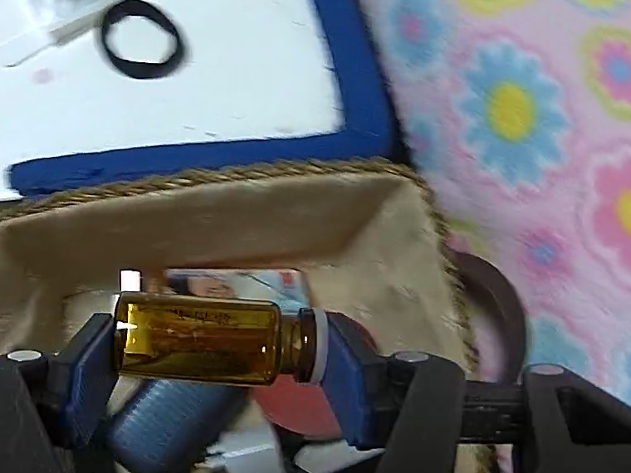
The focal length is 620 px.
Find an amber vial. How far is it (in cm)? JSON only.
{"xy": [233, 341], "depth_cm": 14.2}
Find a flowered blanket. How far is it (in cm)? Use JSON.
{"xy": [630, 31], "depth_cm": 28.9}
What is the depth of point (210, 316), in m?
0.145
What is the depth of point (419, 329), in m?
0.305
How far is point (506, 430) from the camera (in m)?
0.091
